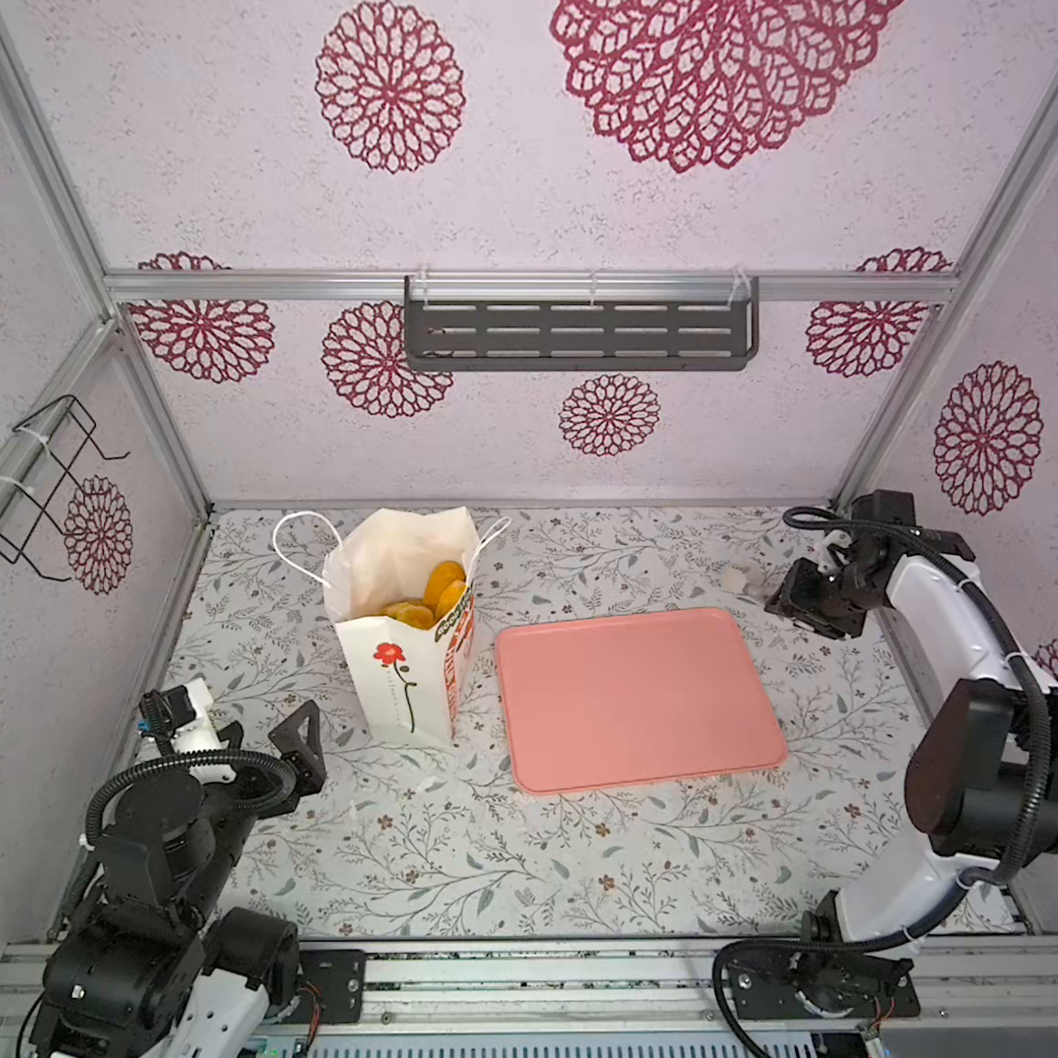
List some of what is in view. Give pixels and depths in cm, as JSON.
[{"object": "white floral paper bag", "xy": [408, 680], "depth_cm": 83.6}, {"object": "yellow croissant fake bread", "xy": [445, 573], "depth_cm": 95.3}, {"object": "pink plastic tray", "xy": [614, 686], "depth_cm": 99.6}, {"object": "aluminium base rail", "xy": [661, 987], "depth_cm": 77.2}]
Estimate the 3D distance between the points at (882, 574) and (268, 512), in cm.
98.3
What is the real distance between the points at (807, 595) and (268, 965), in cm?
70.9
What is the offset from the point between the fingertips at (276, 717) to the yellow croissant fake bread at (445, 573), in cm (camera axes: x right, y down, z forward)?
14.8, -14.1, 27.7
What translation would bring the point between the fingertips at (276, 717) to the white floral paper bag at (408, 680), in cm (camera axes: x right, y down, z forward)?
11.1, -1.0, 16.1
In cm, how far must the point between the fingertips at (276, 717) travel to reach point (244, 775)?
10.6
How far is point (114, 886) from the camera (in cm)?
46.4
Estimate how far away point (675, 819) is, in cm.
88.4
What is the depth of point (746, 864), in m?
0.84
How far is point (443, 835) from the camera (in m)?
0.87
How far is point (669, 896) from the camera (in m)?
0.82
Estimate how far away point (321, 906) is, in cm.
81.7
